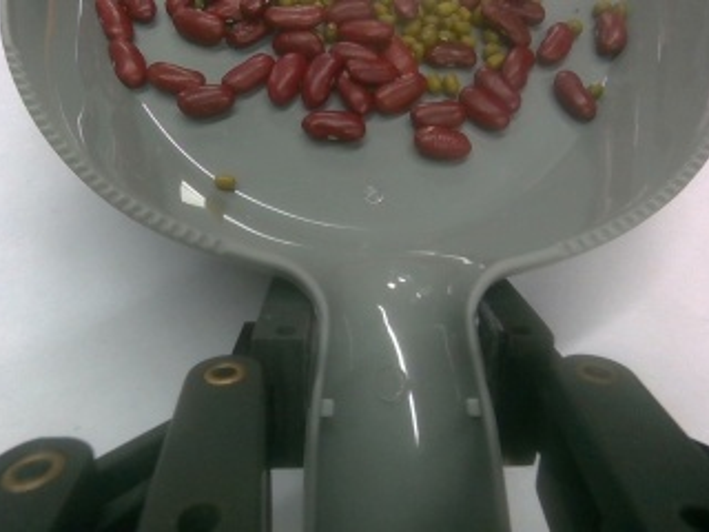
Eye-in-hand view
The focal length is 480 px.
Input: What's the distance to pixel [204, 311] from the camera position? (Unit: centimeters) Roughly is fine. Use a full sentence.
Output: The estimated depth of pixel [204, 311] from the camera is 13 centimeters.
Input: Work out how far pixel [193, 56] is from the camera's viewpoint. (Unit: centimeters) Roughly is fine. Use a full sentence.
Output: Pixel [193, 56] is at a depth of 14 centimeters.
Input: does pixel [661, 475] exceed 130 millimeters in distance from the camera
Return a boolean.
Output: false
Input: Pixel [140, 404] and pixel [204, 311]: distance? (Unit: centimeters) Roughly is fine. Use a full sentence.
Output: The distance separating pixel [140, 404] and pixel [204, 311] is roughly 3 centimeters.
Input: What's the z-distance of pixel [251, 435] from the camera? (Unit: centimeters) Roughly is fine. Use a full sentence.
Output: The range from the camera to pixel [251, 435] is 6 centimeters.
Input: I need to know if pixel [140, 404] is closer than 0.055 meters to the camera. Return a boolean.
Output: false
